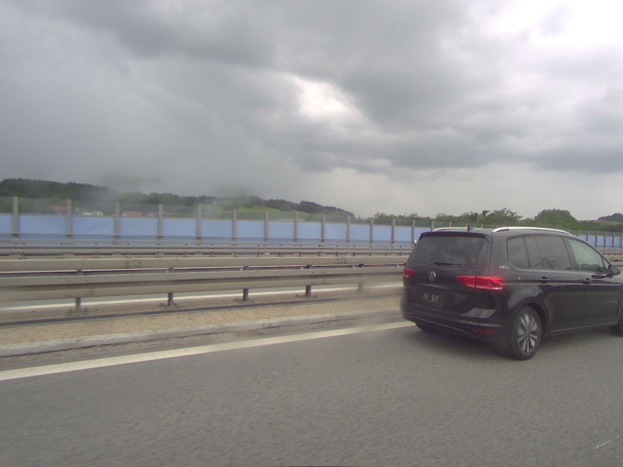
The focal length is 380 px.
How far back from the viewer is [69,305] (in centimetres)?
633

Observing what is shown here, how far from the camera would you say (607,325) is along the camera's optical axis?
6.63 meters

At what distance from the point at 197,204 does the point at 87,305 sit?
15.4 m

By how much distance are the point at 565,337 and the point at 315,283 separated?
15.2 feet

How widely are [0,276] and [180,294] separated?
10.6 feet

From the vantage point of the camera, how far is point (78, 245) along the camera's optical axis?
1738cm

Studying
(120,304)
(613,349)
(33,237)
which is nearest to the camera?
(613,349)

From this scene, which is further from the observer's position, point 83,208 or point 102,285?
point 83,208

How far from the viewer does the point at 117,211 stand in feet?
63.3

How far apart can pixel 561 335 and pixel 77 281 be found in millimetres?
7292

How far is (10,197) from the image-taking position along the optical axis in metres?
17.2

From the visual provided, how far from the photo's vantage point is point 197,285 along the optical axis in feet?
21.0

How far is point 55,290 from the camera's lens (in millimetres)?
5488

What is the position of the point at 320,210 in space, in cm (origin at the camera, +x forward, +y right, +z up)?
(2510, 60, 142)

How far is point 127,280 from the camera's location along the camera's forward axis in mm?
5974

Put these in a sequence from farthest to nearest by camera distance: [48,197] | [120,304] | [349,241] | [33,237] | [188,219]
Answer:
1. [349,241]
2. [188,219]
3. [48,197]
4. [33,237]
5. [120,304]

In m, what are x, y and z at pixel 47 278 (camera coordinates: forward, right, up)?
(5.41, -3.67, -0.60)

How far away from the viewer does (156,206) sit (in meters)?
20.2

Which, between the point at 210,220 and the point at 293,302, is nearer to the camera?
the point at 293,302

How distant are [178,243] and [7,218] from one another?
285 inches

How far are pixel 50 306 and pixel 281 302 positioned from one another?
15.5 ft

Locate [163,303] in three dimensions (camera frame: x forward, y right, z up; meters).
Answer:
(6.45, -2.46, -1.12)

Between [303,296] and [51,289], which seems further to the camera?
[51,289]
